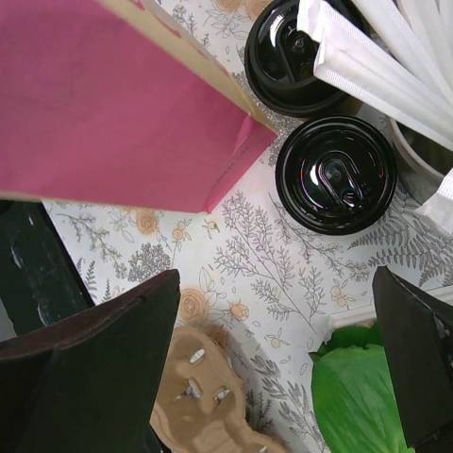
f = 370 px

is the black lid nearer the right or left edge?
right

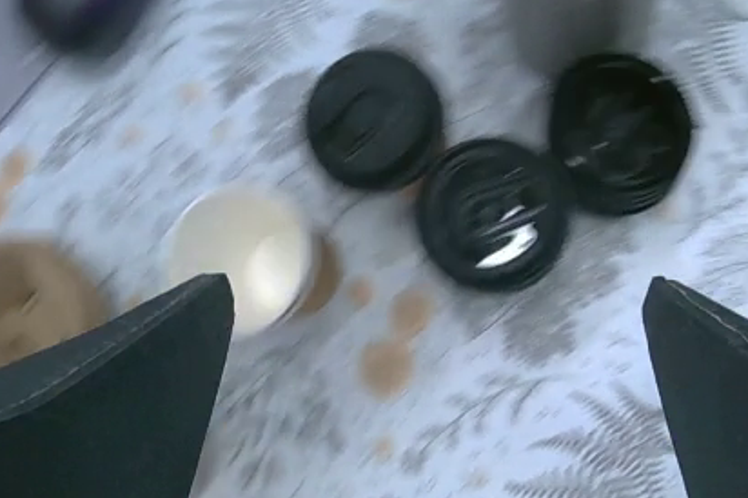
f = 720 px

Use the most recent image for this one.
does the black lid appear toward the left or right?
right

